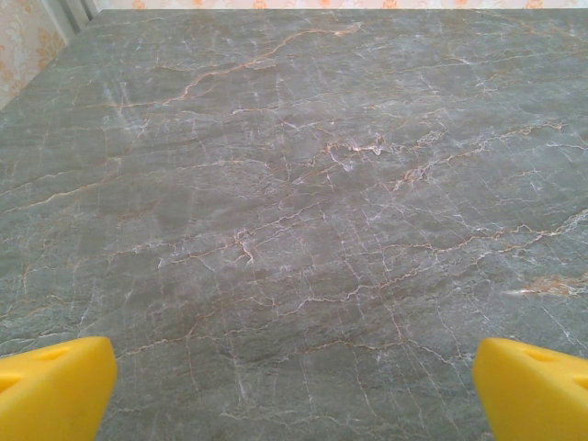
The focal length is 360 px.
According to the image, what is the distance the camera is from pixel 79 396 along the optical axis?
0.080m

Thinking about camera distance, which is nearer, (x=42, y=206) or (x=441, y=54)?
(x=42, y=206)

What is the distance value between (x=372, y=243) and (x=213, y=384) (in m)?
0.104

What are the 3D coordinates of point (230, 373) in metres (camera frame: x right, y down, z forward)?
(-0.026, 0.066, 0.157)

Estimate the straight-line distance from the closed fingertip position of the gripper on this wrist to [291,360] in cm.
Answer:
7.1

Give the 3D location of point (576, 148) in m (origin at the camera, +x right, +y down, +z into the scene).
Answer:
(0.184, -0.047, 0.230)

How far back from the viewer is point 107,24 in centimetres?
38.5

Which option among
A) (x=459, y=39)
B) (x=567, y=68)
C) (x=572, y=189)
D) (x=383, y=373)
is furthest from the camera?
(x=459, y=39)

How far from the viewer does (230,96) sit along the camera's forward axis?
0.941 feet

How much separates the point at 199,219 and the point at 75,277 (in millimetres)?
72

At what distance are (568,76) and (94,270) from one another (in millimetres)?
360

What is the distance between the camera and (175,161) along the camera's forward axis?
0.244 meters

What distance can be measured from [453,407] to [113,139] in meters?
0.264

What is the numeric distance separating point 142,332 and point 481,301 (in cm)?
16.2

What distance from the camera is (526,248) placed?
187 millimetres

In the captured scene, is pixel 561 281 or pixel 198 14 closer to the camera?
pixel 561 281

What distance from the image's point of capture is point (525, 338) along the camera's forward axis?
0.521 ft

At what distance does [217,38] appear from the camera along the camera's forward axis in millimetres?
349

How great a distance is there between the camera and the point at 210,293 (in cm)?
18.1

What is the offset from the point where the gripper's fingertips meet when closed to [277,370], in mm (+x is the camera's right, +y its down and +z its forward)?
(-7, 30, 63)

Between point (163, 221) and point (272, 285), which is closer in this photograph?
point (272, 285)

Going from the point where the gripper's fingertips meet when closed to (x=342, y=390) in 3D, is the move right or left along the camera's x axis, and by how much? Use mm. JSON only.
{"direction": "right", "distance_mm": 21}

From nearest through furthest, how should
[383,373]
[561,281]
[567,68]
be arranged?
[383,373]
[561,281]
[567,68]

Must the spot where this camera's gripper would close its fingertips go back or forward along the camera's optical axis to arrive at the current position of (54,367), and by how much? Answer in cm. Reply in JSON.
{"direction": "back", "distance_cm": 2.0}

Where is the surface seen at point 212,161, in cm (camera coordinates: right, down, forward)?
(-5.1, -4.0, 24.1)

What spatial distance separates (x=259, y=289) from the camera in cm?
18.1

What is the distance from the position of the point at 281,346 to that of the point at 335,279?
43mm
